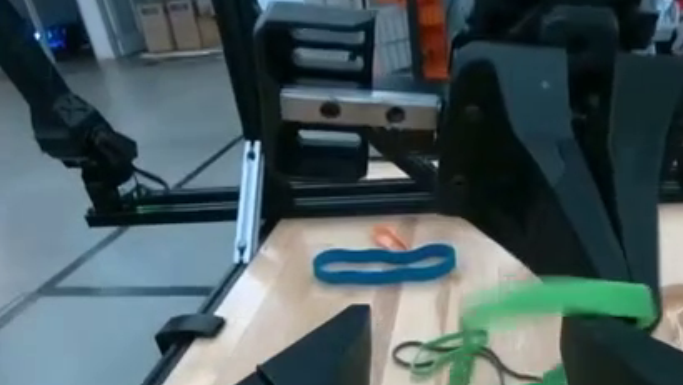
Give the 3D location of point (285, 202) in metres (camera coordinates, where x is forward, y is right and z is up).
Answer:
(0.709, -0.069, -0.014)

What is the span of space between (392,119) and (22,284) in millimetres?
2782

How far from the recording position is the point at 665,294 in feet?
1.390

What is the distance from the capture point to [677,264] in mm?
475

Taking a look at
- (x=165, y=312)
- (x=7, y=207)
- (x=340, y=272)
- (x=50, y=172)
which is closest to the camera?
(x=340, y=272)

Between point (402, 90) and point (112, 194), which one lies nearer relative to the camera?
point (402, 90)

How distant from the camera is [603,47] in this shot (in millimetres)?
160

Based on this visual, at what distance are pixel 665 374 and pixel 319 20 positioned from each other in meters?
0.131

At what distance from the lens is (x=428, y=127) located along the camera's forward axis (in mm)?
174

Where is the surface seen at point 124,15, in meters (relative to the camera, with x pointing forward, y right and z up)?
(5.900, -2.166, 1.771)

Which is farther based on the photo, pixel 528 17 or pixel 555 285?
pixel 528 17

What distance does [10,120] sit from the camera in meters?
5.195

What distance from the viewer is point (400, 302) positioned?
1.641 ft

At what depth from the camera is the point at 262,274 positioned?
59.4 centimetres

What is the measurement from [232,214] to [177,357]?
10.87 inches

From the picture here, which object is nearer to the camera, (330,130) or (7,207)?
(330,130)

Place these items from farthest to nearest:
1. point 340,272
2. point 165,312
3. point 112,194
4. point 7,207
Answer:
1. point 7,207
2. point 165,312
3. point 112,194
4. point 340,272

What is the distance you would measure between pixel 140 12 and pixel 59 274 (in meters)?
4.062

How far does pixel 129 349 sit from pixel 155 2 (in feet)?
15.647

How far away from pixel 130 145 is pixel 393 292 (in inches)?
18.26

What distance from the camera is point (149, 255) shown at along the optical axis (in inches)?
102.63

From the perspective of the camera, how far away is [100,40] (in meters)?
5.870

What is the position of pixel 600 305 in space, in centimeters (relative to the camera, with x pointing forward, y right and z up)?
(9.9, 5.1, -2.2)
